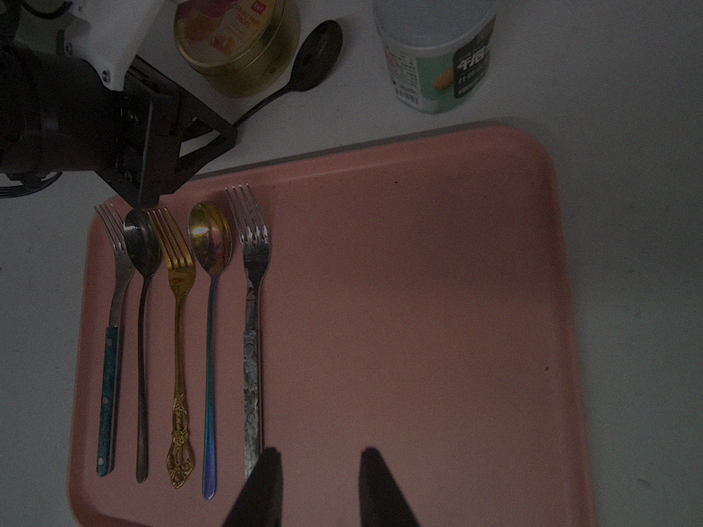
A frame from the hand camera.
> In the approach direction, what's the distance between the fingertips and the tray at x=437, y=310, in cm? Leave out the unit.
13.0
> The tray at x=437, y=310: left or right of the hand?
right
